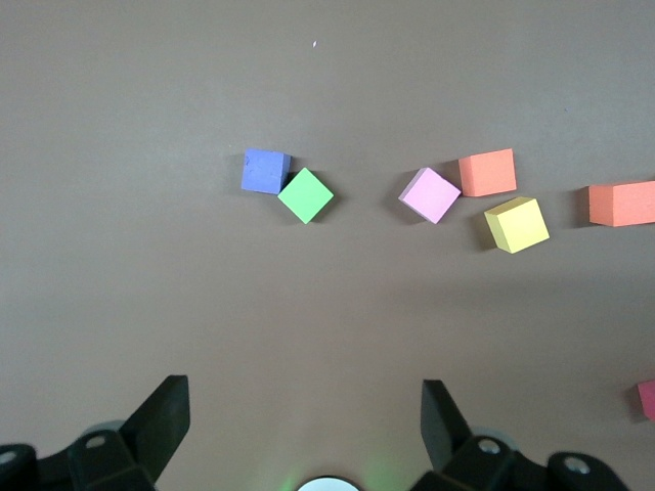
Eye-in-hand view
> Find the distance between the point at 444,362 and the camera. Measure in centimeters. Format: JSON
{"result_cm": 68.5}
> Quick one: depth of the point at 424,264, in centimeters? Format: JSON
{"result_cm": 66.0}
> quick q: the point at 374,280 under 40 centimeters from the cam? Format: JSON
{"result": false}
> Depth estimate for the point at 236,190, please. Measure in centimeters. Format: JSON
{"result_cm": 65.7}
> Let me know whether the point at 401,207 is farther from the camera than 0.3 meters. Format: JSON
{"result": true}
